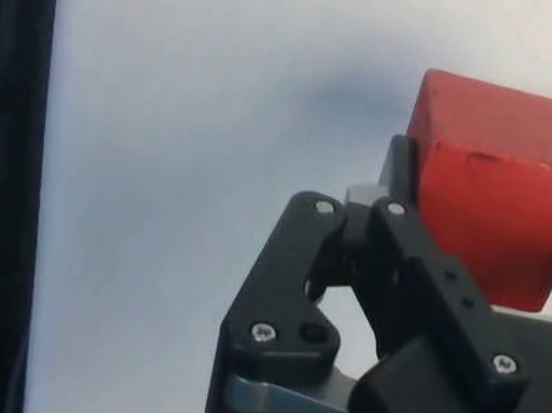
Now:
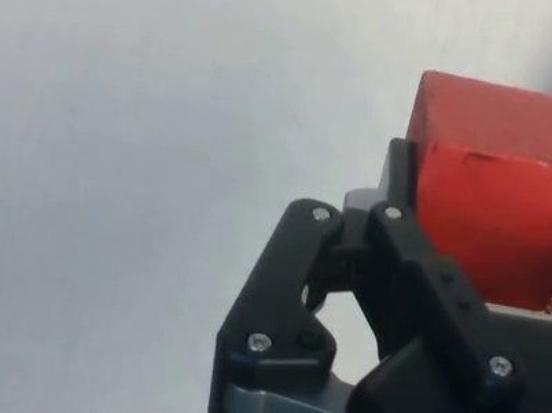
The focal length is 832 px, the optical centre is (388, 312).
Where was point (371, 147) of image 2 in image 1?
hidden
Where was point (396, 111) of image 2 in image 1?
out of view
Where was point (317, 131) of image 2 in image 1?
hidden
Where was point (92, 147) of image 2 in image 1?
[208, 244]
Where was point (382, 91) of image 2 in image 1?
hidden
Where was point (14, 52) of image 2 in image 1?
[134, 137]
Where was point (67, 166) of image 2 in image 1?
[176, 261]
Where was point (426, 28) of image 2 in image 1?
out of view
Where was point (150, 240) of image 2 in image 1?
hidden
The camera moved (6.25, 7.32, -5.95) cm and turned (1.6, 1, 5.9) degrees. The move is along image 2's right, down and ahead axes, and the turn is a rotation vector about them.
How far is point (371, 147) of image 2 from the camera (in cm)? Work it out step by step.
Match in image 1: hidden, so can't triangulate
Depth by eye ≈ 44.0 cm
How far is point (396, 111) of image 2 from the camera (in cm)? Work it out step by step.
Match in image 1: out of view, so can't triangulate
Depth by eye ≈ 42.9 cm
